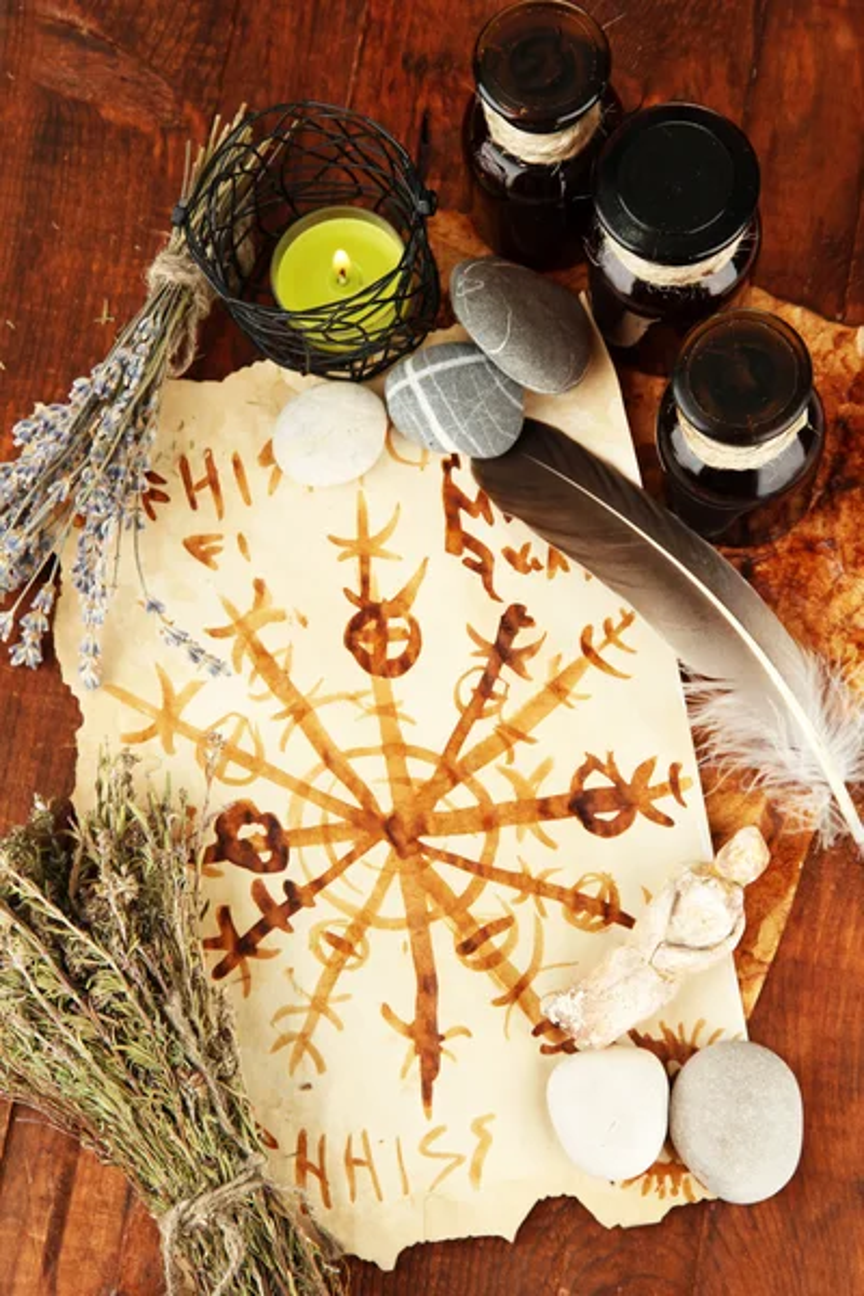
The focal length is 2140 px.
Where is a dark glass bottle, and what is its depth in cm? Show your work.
Position in the image: (670, 227)
Endpoints: (640, 366), (696, 104)
Size in pixels = sqrt((696 - 640)^2 + (366 - 104)^2) = 268 px
True size ≈ 7.2 cm
Distance = focal length * true size / size in pixels = 2140 * 7.2 / 268 = 57.5 cm
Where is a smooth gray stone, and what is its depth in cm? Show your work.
Position in the image: (737, 1119)
Endpoints: (724, 1042), (752, 1202)
Size in pixels = sqrt((752 - 724)^2 + (1202 - 1042)^2) = 162 px
True size ≈ 4.6 cm
Distance = focal length * true size / size in pixels = 2140 * 4.6 / 162 = 60.8 cm
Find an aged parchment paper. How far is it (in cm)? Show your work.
Position in the image: (407, 804)
Endpoints: (297, 376), (510, 1232)
Size in pixels = sqrt((510 - 297)^2 + (1232 - 376)^2) = 882 px
True size ≈ 26.3 cm
Distance = focal length * true size / size in pixels = 2140 * 26.3 / 882 = 63.8 cm
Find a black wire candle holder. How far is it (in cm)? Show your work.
Position in the image: (290, 193)
Endpoints: (251, 113), (383, 368)
Size in pixels = sqrt((383 - 251)^2 + (368 - 113)^2) = 287 px
True size ≈ 8.6 cm
Distance = focal length * true size / size in pixels = 2140 * 8.6 / 287 = 64.1 cm
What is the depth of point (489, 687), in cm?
64.0
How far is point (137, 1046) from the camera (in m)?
0.587
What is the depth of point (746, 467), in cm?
59.2
